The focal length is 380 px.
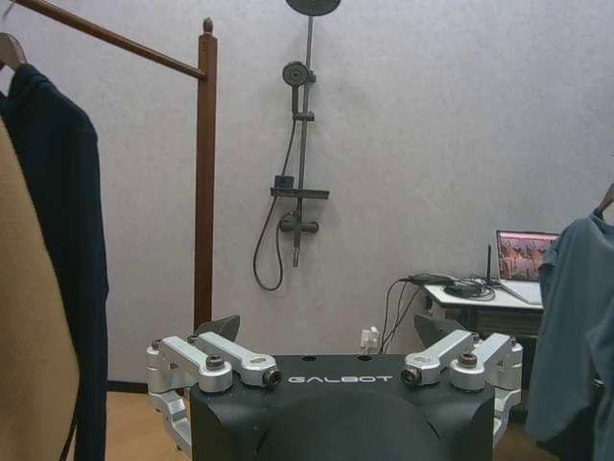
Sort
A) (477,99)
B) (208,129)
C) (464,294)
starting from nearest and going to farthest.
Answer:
(208,129), (464,294), (477,99)

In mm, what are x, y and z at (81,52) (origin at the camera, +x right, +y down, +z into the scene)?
(-1134, -917, 1864)

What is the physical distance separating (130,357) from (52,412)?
1.733 metres

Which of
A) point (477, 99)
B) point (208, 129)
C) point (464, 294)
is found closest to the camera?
point (208, 129)

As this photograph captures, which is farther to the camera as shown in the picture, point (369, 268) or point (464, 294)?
point (369, 268)

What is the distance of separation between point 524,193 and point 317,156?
102.6 centimetres

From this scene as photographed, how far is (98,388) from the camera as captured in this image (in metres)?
0.526

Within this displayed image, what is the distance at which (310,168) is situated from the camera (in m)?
1.860

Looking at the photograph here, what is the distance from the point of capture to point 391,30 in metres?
1.780

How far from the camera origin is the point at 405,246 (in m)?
1.874

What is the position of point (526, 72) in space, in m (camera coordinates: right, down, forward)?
(1.032, -0.776, 1.772)

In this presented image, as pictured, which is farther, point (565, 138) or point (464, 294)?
point (565, 138)

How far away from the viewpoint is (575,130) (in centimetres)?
178.8

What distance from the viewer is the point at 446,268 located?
6.154 ft

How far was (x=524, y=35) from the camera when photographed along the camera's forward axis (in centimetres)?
175.6

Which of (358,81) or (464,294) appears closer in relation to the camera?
(464,294)

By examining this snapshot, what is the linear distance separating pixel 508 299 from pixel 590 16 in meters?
1.403

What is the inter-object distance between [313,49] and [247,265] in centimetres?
110.5

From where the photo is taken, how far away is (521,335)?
1.392 meters

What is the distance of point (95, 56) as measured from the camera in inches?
73.31

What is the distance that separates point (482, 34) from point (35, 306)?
2.033 m

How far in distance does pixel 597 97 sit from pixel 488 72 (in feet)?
1.719

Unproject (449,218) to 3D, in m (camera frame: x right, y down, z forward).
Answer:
(0.694, -0.087, 1.852)
